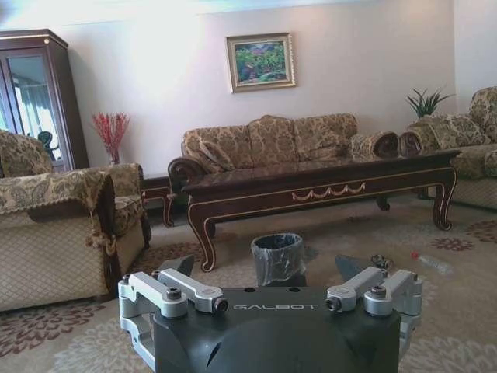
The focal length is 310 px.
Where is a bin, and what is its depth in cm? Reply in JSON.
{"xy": [277, 259], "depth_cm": 122.9}
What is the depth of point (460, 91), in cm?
390.0
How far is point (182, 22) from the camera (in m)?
3.49
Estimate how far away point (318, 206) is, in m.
2.88
